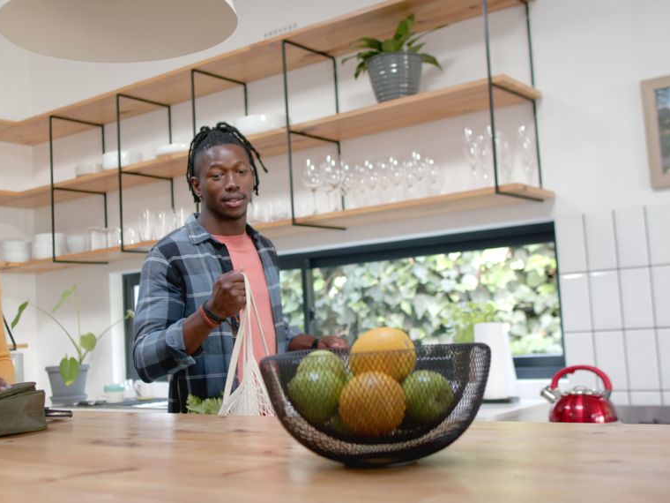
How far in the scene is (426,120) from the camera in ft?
10.8

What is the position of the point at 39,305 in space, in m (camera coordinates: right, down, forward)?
(-1.64, 0.30, 4.71)

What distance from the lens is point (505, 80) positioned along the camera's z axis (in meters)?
2.85

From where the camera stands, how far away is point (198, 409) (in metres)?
1.66

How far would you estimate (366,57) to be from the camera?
3186 mm

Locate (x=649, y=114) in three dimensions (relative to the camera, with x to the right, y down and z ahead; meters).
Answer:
(1.01, -0.44, 2.85)

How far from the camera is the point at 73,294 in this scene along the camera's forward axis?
4546 millimetres

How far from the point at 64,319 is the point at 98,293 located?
30 centimetres

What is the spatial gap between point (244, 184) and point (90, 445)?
103cm

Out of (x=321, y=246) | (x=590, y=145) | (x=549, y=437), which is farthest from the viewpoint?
(x=321, y=246)

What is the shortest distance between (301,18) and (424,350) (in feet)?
10.0

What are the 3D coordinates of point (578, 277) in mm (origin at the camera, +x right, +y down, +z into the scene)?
(822, 88, 2968)

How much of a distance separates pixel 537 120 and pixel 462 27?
463 millimetres

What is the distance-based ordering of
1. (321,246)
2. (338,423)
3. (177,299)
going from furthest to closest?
1. (321,246)
2. (177,299)
3. (338,423)

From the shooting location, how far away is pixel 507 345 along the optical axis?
301cm

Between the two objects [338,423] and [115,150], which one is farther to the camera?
[115,150]

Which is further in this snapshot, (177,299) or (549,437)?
(177,299)

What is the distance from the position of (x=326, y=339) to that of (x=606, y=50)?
1762 millimetres

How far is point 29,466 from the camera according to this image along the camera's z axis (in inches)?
37.5

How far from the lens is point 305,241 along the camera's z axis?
3.65 m

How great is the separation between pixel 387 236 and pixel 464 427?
8.39ft

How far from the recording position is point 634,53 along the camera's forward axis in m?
2.91

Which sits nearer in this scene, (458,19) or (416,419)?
(416,419)
